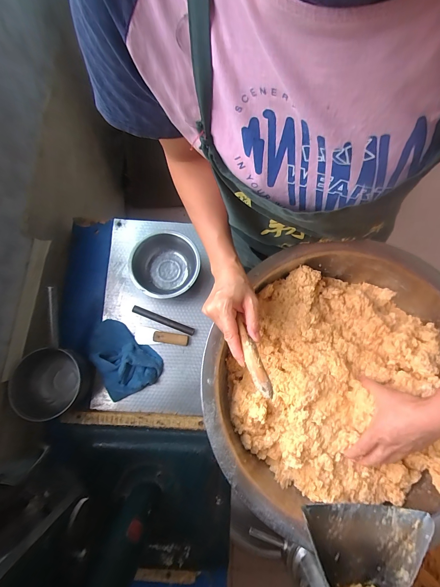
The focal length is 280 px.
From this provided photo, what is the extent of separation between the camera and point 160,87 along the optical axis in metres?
0.233

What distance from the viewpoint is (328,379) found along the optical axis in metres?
0.442

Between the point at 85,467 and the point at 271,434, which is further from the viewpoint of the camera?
the point at 85,467

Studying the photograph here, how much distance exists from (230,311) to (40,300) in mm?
583

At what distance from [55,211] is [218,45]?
2.583ft

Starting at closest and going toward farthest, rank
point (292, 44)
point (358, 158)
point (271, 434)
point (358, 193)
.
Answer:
point (292, 44) → point (358, 158) → point (358, 193) → point (271, 434)

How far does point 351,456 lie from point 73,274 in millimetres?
782

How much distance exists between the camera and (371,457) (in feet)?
1.331

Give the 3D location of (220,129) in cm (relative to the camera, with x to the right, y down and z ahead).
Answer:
(0.0, -14.9, 25.0)

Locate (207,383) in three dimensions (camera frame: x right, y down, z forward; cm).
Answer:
(-2.0, 13.7, 42.0)

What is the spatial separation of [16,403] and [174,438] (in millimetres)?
386

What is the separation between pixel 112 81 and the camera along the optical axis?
0.885 ft

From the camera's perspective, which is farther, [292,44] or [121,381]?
[121,381]

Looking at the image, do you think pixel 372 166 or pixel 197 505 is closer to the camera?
pixel 372 166

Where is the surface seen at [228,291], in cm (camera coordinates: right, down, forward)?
(1.2, -0.2, 38.7)

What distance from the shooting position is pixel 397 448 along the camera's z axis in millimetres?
379

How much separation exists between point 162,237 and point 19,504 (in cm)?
59.6

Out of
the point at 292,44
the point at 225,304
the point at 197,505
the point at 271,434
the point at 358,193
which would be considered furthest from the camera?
the point at 197,505

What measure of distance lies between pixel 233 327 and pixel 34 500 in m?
0.409

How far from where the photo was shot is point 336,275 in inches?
21.49

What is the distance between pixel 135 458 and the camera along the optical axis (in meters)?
0.667

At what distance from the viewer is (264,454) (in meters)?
0.464

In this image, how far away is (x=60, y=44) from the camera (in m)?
0.802
